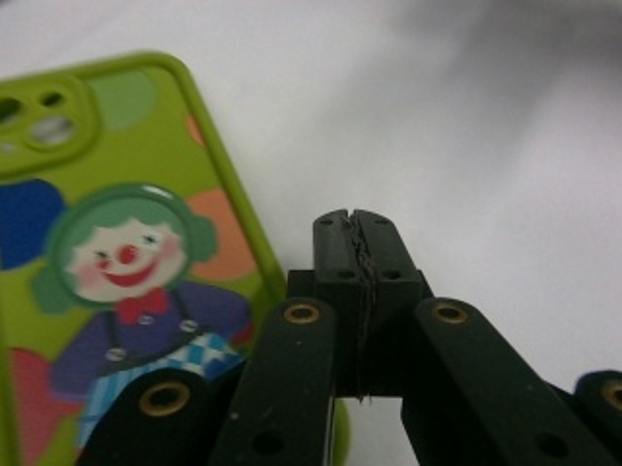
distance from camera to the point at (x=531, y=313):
13.0 centimeters
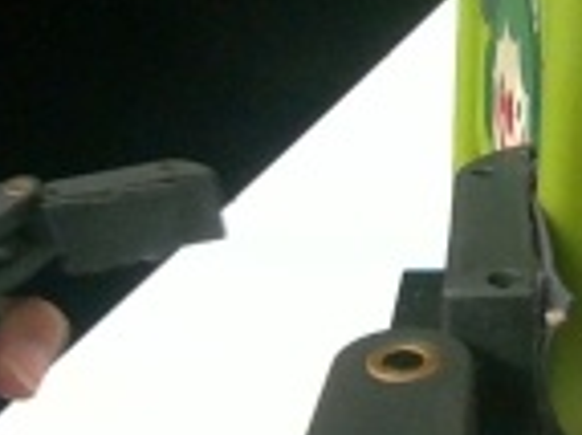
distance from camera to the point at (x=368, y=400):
6.8 centimeters
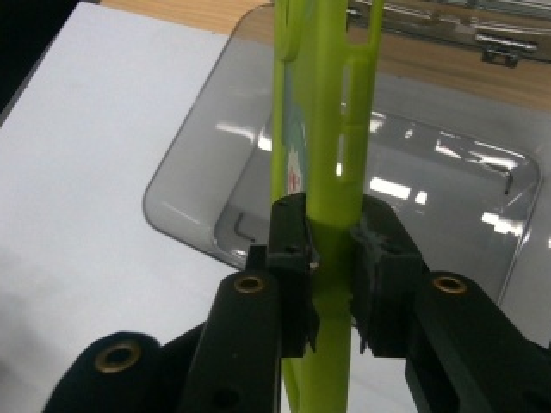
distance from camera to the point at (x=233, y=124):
29.2 centimeters
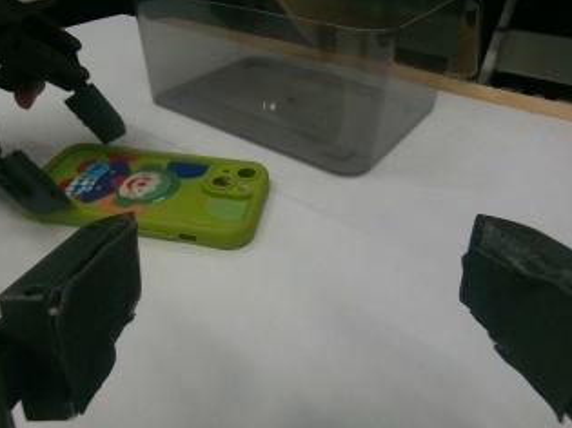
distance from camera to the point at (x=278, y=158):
29.9 centimeters
